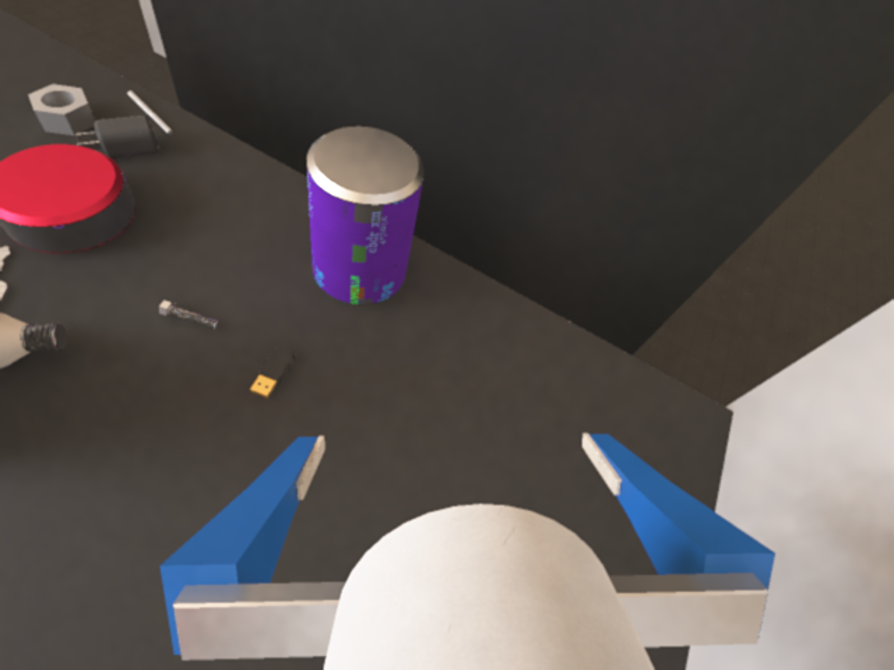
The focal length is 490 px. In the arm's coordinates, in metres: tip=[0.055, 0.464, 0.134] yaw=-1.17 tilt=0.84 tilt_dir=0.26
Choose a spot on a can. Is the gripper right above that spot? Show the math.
Can: at (362, 212)
Spot straight below the gripper: (407, 525)
Offset right in the image ≈ -0.044 m
Offset up in the image ≈ 0.161 m
Image right, in the arm's axes = (cos(yaw), sin(yaw)) = (cos(-1.17), sin(-1.17)) = (0.390, -0.921)
Image up, in the arm's axes = (-sin(yaw), cos(yaw)) = (0.921, 0.390)
Move = offset right · image right + offset up · image up = -0.044 · (0.390, -0.921) + 0.161 · (0.921, 0.390) = (0.131, 0.103) m
Target = tip + move = (0.055, 0.464) + (0.131, 0.103) = (0.186, 0.567) m
Distance to move = √(0.131² + 0.103²) = 0.167 m
Lined up (within 0.02 m)? 0.167 ≥ 0.02, so no
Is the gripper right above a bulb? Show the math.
Bulb: at (28, 338)
Spot straight below the gripper: (407, 525)
Offset right in the image ≈ -0.233 m
Offset up in the image ≈ 0.098 m
Image right, in the arm's axes = (cos(yaw), sin(yaw)) = (cos(-1.17), sin(-1.17)) = (0.390, -0.921)
Image up, in the arm's axes = (-sin(yaw), cos(yaw)) = (0.921, 0.390)
Move = offset right · image right + offset up · image up = -0.233 · (0.390, -0.921) + 0.098 · (0.921, 0.390) = (-0.001, 0.253) m
Target = tip + move = (0.055, 0.464) + (-0.001, 0.253) = (0.054, 0.717) m
Distance to move = √((-0.001)² + 0.253²) = 0.253 m
Lined up (within 0.02 m)? 0.253 ≥ 0.02, so no
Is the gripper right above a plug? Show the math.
Plug: at (122, 137)
Spot straight below the gripper: (407, 525)
Offset right in the image ≈ -0.244 m
Offset up in the image ≈ 0.295 m
Image right, in the arm's axes = (cos(yaw), sin(yaw)) = (cos(-1.17), sin(-1.17)) = (0.390, -0.921)
Image up, in the arm's axes = (-sin(yaw), cos(yaw)) = (0.921, 0.390)
Move = offset right · image right + offset up · image up = -0.244 · (0.390, -0.921) + 0.295 · (0.921, 0.390) = (0.177, 0.340) m
Target = tip + move = (0.055, 0.464) + (0.177, 0.340) = (0.232, 0.804) m
Distance to move = √(0.177² + 0.340²) = 0.383 m
Lined up (within 0.02 m)? 0.383 ≥ 0.02, so no
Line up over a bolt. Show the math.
Bolt: at (189, 316)
Spot straight below the gripper: (407, 525)
Offset right in the image ≈ -0.157 m
Offset up in the image ≈ 0.135 m
Image right, in the arm's axes = (cos(yaw), sin(yaw)) = (cos(-1.17), sin(-1.17)) = (0.390, -0.921)
Image up, in the arm's axes = (-sin(yaw), cos(yaw)) = (0.921, 0.390)
Move = offset right · image right + offset up · image up = -0.157 · (0.390, -0.921) + 0.135 · (0.921, 0.390) = (0.063, 0.197) m
Target = tip + move = (0.055, 0.464) + (0.063, 0.197) = (0.118, 0.661) m
Distance to move = √(0.063² + 0.197²) = 0.207 m
Lined up before the move (within 0.02 m)? 0.207 ≥ 0.02, so no
